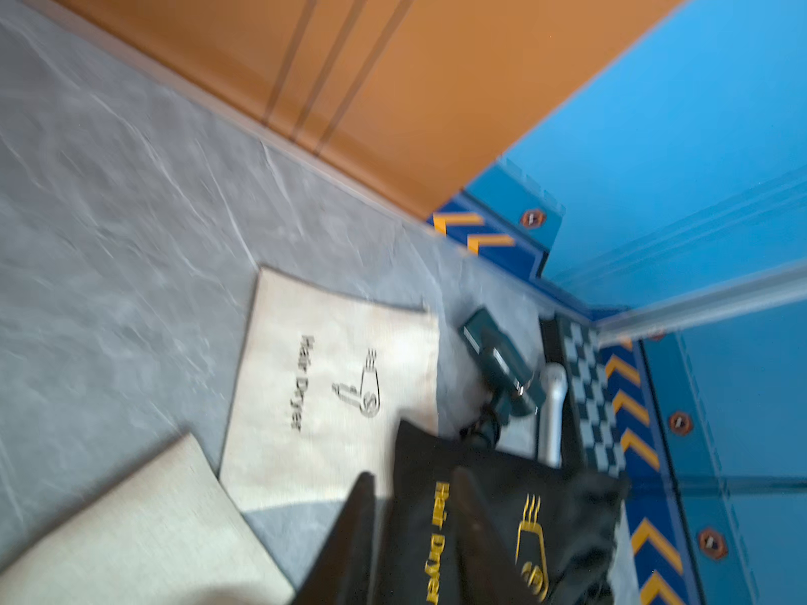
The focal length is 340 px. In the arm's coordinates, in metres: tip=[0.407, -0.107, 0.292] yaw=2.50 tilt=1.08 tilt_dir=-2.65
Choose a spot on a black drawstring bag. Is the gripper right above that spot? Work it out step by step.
Black drawstring bag: pixel (555, 509)
Going straight down, the gripper lands at: (216, 480)
Error right in the image ≈ 0.247 m
Error up in the image ≈ -0.023 m
Image right, in the arm's axes = (cos(yaw), sin(yaw)) = (cos(2.50), sin(2.50)) = (-0.801, 0.598)
Image up, in the arm's axes = (-sin(yaw), cos(yaw)) = (-0.598, -0.801)
Move = error right × image right + error up × image up = 0.247 × (-0.801, 0.598) + (-0.023) × (-0.598, -0.801) = (-0.184, 0.166) m
Target = tip + move = (0.407, -0.107) + (-0.184, 0.166) = (0.223, 0.059) m
Distance to move = √((-0.184)² + 0.166²) = 0.248 m
Lined up (within 0.02 m)? 0.248 ≥ 0.02, so no
